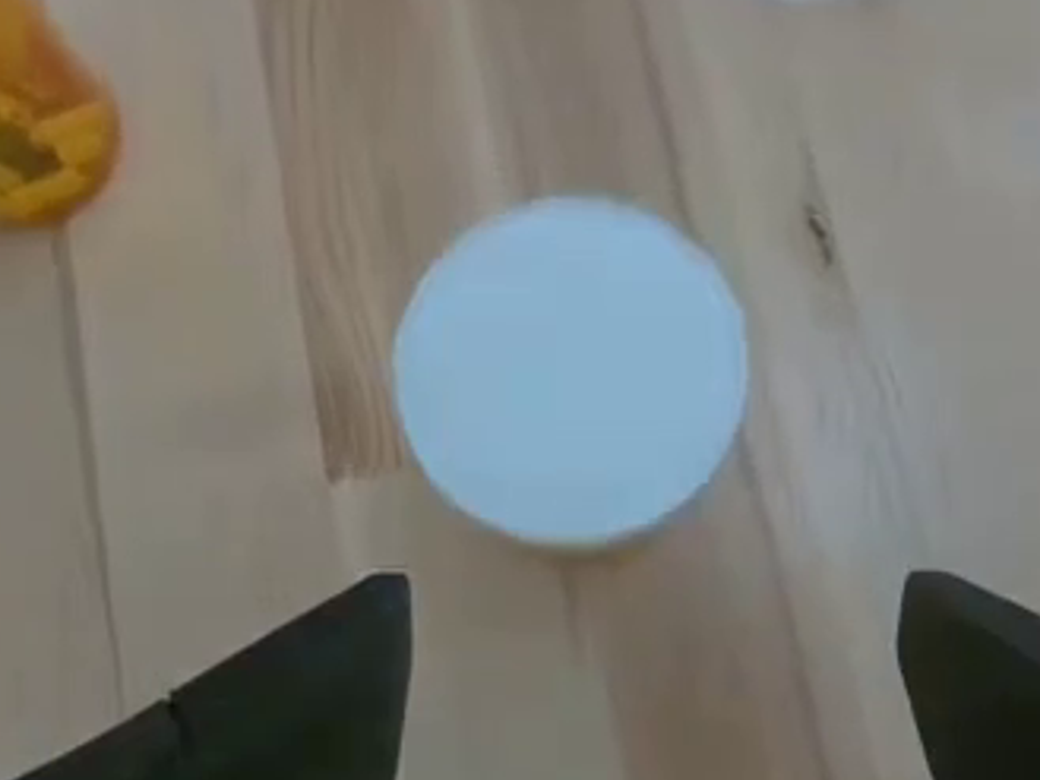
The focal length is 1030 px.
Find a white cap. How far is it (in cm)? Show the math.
Position in the image: (573, 323)
Opposite edges: (396, 374), (747, 374)
Size in the image = 747 - 396 = 351 px
Real size ≈ 4.4 cm
Distance from the camera = focal length × real size / size in the image = 1030 × 4.4 / 351 = 12.9 cm
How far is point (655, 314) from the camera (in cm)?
13.0
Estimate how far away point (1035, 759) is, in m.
0.08
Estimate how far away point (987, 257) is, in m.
0.20
